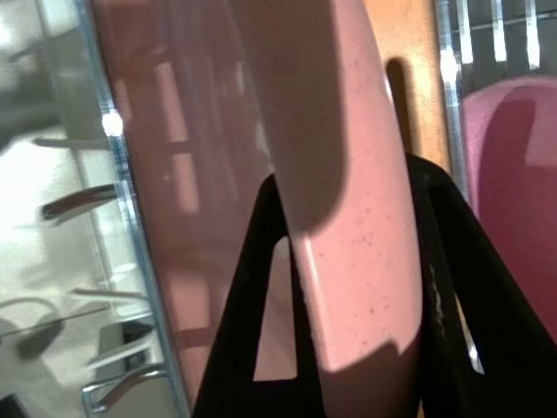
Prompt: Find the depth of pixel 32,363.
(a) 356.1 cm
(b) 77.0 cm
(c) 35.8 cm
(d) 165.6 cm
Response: b

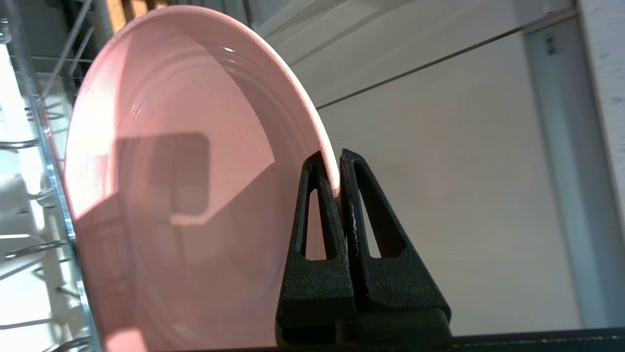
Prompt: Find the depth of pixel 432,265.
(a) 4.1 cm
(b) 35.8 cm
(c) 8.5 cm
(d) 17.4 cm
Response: b

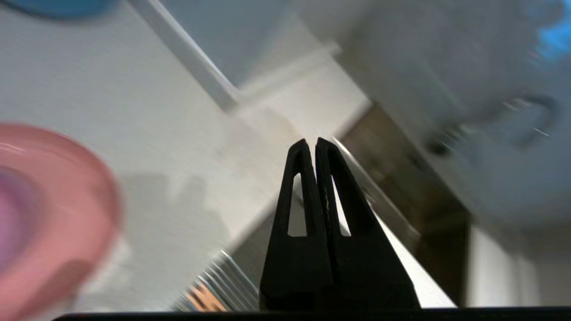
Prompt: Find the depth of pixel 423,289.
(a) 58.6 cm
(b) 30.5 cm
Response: a

